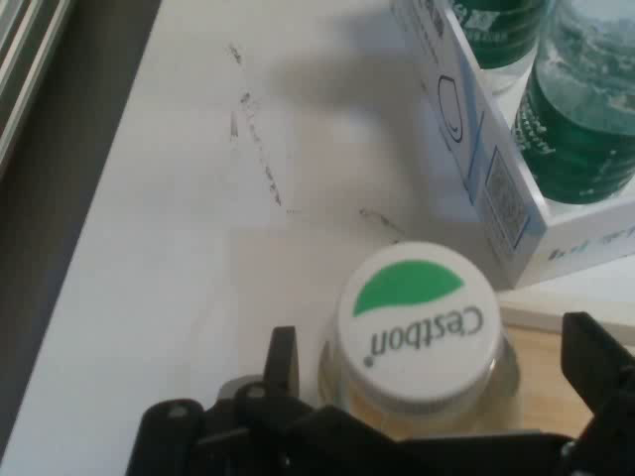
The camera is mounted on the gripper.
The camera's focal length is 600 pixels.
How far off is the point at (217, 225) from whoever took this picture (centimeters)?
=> Roughly 34cm.
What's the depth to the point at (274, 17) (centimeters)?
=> The depth is 40cm.
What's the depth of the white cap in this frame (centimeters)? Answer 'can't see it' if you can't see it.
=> That's 11cm.
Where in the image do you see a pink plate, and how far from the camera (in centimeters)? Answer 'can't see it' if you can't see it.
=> can't see it
